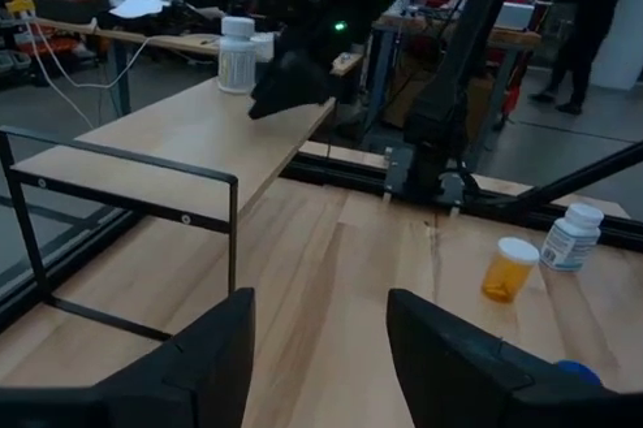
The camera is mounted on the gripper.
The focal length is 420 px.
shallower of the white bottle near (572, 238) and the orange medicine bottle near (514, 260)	orange medicine bottle
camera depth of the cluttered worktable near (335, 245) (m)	0.563
